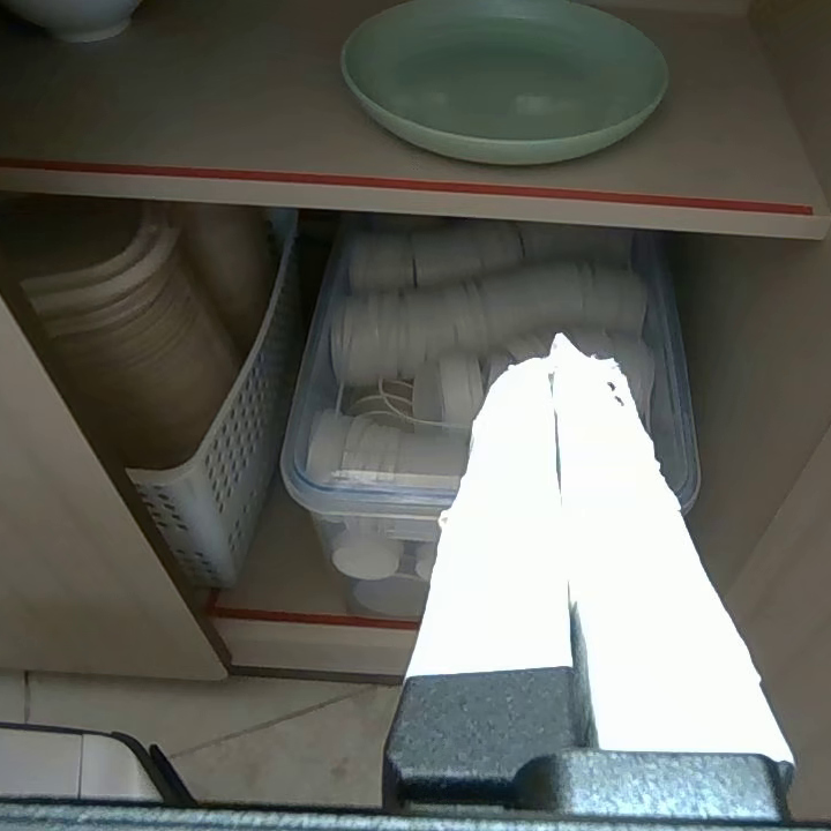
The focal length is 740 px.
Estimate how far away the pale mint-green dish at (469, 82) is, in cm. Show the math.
Actual span ≈ 19.5 cm
Opposite edges: (346, 82), (666, 82)
Apparent span = 666 - 346 = 320 px
Depth = focal length × actual span / apparent span = 740 × 19.5 / 320 = 45.1 cm
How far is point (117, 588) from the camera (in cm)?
54.5
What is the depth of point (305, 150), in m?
0.43
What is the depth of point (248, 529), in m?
0.72
